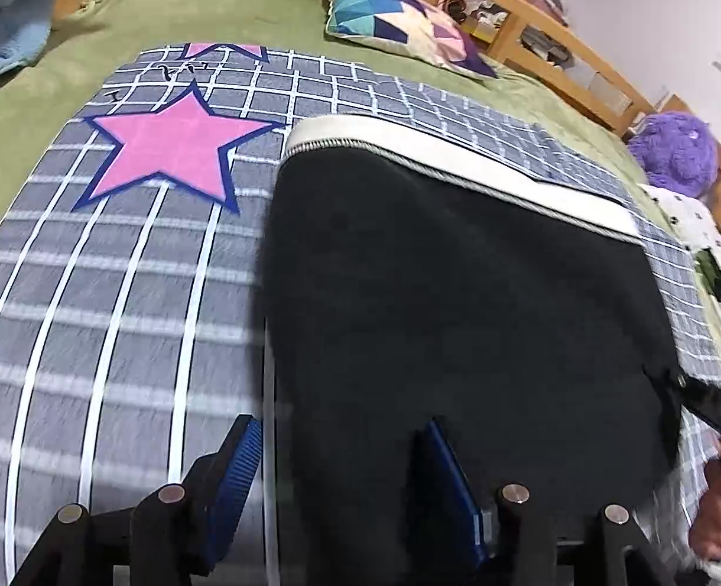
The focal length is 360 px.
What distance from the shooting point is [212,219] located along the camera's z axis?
22.2 cm

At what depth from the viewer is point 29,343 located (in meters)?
0.13

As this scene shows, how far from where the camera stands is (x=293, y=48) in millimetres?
478

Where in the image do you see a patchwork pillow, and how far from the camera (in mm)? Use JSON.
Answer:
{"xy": [401, 29], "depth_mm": 571}

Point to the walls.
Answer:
(662, 8)

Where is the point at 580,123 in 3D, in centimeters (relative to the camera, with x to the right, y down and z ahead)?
(69.8, -55.6, 91.7)

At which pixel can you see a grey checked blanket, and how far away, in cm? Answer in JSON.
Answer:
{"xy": [71, 333], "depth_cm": 14.5}

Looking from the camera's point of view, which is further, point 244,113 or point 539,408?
point 244,113

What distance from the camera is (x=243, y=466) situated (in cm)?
9.5

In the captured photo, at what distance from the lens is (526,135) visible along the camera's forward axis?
544mm

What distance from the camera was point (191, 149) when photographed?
0.25 metres

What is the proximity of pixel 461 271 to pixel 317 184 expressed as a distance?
8.6cm

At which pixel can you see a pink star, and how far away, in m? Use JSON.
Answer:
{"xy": [171, 154], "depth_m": 0.245}

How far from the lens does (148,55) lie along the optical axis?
1.140 ft

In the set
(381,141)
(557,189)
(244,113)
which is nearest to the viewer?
(381,141)

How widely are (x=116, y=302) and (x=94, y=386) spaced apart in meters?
0.05

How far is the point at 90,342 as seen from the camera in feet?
0.48

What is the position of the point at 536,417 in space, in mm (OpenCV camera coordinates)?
(85, 57, 151)

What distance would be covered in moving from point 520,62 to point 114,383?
1298mm

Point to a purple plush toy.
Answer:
(673,154)

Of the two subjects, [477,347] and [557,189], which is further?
[557,189]

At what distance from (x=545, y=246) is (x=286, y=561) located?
0.23 m
